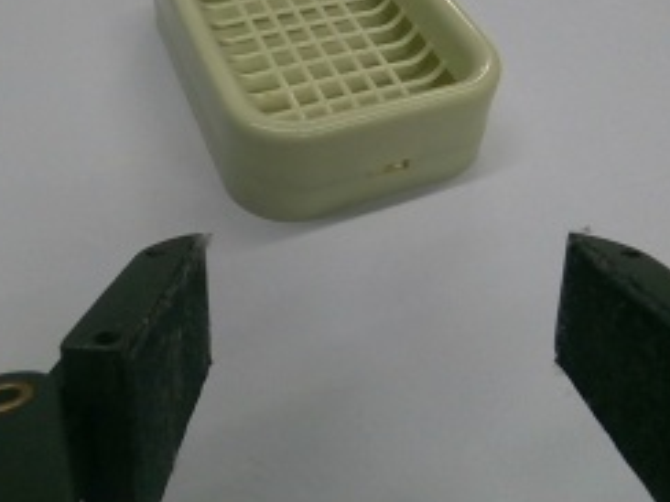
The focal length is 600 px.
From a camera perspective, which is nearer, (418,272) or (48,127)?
(418,272)

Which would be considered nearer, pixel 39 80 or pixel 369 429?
pixel 369 429

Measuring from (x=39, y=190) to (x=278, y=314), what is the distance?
8.3 centimetres

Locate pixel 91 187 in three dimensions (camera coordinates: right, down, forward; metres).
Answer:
(-0.073, -0.019, 0.177)

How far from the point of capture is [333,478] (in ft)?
0.446

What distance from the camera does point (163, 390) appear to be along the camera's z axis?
0.254ft

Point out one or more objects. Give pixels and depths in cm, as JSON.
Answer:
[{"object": "soap dish", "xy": [325, 56], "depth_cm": 19.4}]

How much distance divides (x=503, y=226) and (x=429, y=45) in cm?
6.4

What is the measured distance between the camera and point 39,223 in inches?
6.64

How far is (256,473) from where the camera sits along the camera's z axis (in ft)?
0.443

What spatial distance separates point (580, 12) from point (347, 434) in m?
0.205

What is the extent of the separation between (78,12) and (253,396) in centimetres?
16.9

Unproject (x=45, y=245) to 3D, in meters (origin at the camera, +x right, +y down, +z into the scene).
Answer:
(-0.081, -0.002, 0.165)

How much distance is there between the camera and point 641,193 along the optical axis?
194mm

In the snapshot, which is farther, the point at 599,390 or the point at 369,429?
the point at 369,429

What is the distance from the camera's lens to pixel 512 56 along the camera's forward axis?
0.229 meters

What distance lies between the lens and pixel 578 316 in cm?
9.5

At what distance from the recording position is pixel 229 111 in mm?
157
